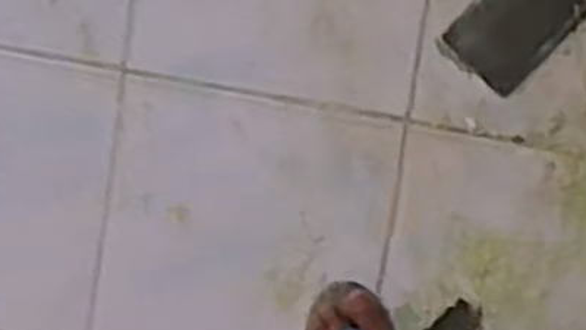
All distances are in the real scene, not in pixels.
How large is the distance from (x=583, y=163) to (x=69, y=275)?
1.754 feet

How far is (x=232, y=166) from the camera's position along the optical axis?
1.088 m

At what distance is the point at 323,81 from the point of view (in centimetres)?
106.0

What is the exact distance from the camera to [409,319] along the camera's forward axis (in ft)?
3.487

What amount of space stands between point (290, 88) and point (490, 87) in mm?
197

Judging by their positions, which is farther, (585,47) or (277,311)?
(277,311)

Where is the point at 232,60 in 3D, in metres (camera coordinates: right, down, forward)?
(-0.059, -0.103, 1.083)

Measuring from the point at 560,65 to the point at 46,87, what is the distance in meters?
0.508

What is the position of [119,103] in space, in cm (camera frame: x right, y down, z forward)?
(-17.2, -6.2, 110.5)

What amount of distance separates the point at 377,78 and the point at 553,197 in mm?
207

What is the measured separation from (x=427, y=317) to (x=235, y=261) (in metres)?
0.204

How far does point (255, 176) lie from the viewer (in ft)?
3.557

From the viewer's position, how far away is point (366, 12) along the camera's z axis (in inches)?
40.90

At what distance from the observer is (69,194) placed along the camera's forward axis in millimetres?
1116

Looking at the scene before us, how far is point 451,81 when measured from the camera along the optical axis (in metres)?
1.033

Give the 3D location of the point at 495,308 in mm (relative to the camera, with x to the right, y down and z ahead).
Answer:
(200, 142, 1049)

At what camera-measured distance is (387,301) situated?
41.87 inches

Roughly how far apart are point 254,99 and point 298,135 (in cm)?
5.7

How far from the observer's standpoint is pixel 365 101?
41.36 inches
